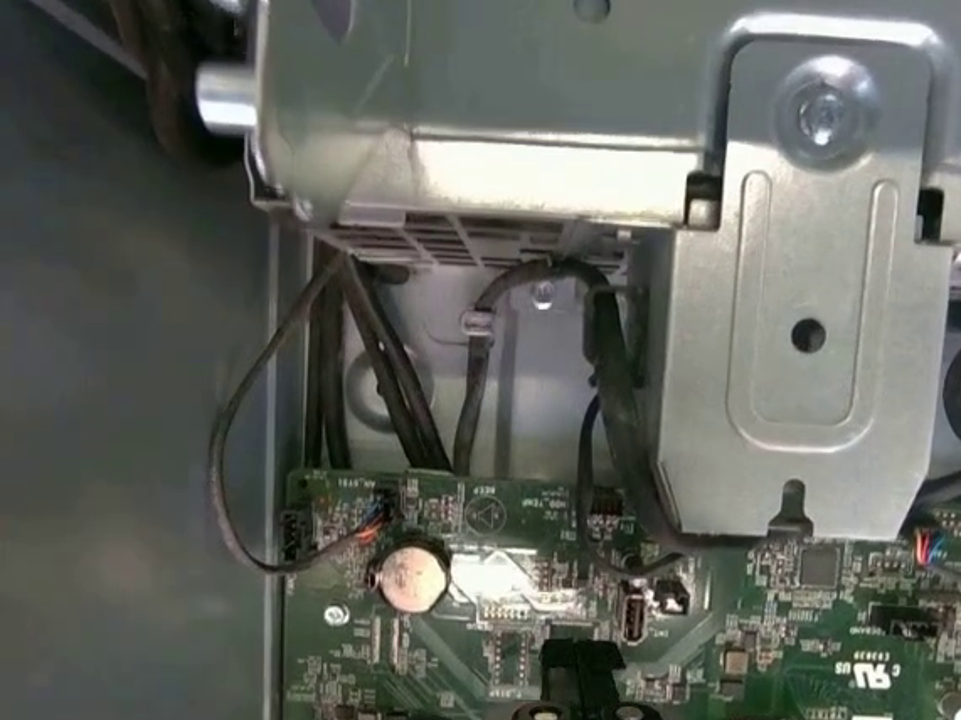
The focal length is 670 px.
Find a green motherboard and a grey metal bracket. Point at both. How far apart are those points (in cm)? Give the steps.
Green motherboard: at (838, 640), depth ≈ 20.6 cm
Grey metal bracket: at (798, 318), depth ≈ 11.4 cm
Offset across the image ≈ 10.0 cm
Depth offset = 20.6 - 11.4 = 9.2 cm
Total distance = sqrt(offset across the image^2 + depth offset^2) = sqrt(10.0^2 + 9.2^2) = 13.6 cm
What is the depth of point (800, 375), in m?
0.115
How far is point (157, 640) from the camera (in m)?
0.138
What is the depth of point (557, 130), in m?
0.112
